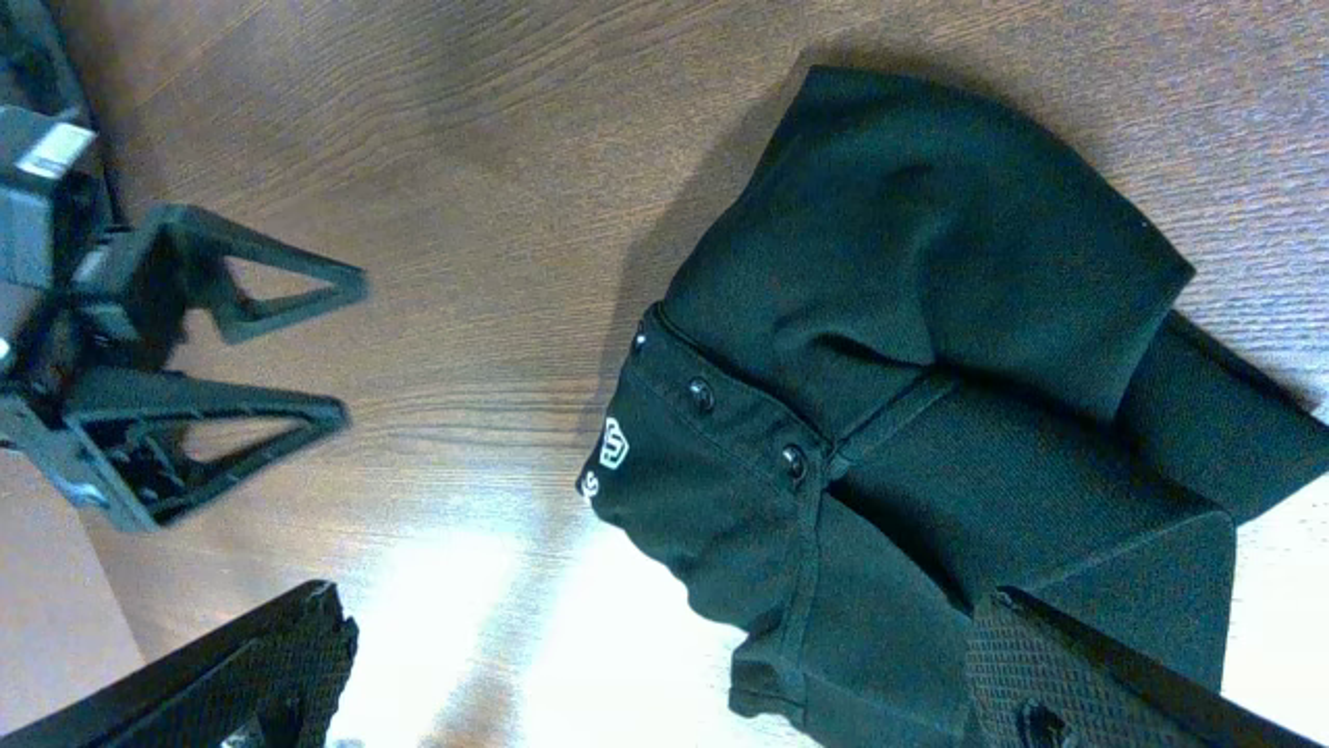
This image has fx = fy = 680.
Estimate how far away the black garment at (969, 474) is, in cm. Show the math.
Real span ≈ 20.0 cm
Edge pixels: (678, 276), (1222, 646)
Apparent span = √((1222 − 678)² + (646 − 276)²) = 658 px
Distance = focal length × real span / apparent span = 680 × 20.0 / 658 = 20.7 cm
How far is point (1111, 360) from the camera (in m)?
0.189
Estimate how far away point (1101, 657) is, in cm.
7.0
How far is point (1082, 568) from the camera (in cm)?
18.9
